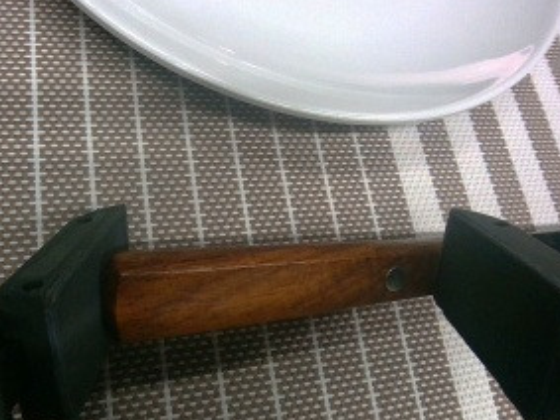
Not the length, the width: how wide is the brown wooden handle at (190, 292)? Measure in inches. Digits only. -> 0.6
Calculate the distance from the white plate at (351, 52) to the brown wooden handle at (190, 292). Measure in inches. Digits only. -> 3.8
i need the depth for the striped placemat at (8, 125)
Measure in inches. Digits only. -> 4.2
